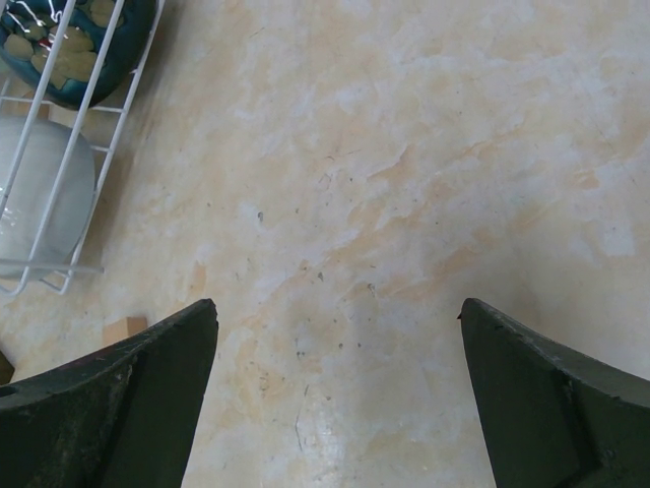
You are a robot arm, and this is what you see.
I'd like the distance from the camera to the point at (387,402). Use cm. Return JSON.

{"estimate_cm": 19.7}

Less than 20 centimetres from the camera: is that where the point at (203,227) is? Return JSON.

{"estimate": false}

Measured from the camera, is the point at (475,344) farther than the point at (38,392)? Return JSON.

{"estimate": true}

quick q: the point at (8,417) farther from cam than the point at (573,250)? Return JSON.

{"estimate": false}

